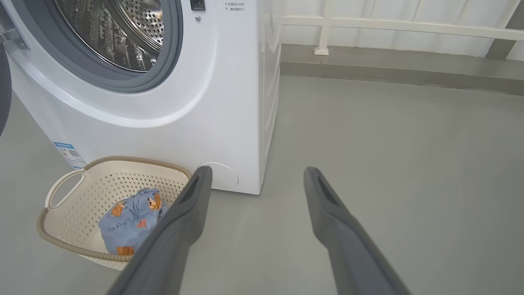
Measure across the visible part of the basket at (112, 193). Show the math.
Actual span ≈ 23.9 cm
Endpoints: (70, 251), (140, 158)
Apparent span = sqrt((140 - 70)^2 + (251 - 158)^2) = 116 px
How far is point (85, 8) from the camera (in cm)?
55.1
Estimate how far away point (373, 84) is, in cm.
108.4
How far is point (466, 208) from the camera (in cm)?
58.7
